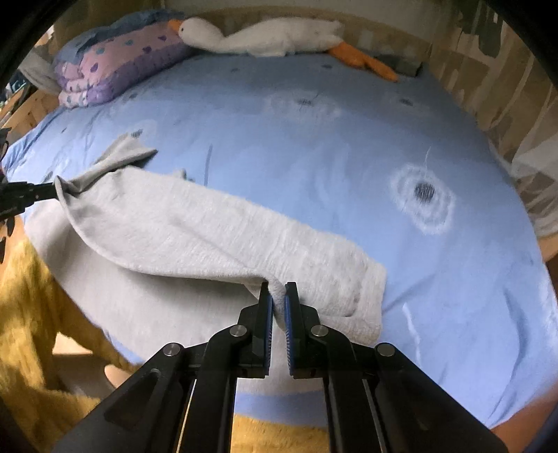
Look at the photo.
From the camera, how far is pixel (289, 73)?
Approximately 0.525 m
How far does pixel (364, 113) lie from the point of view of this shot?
Approximately 0.387 m
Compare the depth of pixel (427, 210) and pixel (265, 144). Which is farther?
Pixel (265, 144)
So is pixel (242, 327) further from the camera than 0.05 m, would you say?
Yes
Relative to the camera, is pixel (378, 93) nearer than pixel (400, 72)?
Yes
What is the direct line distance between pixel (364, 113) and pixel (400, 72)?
Approximately 0.672 m
